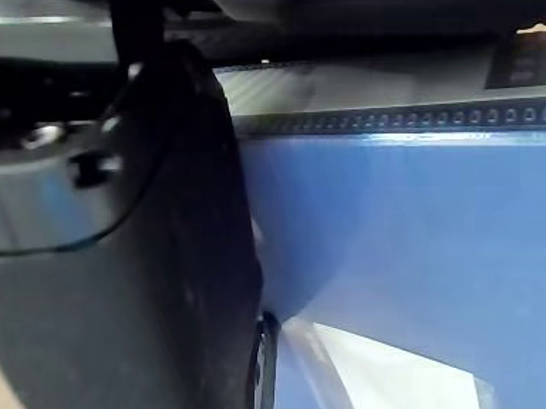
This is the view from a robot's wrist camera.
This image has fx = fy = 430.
| the spot at pixel column 169, row 379 camera range | 64 mm |
| the spot at pixel column 494, row 392 observed depth | 94 mm |
| the spot at pixel column 363, row 110 depth estimate | 72 mm |
| the spot at pixel column 108, row 124 or the spot at pixel column 248, row 321 farther away | The spot at pixel column 248, row 321 |
| distance from camera to the spot at pixel column 455, row 296 | 79 mm |
